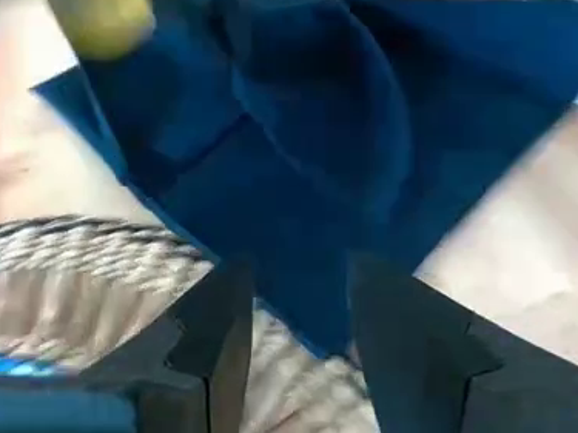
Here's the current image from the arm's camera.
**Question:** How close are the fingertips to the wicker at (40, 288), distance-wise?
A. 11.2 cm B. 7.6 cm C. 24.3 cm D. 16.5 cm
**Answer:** D. 16.5 cm

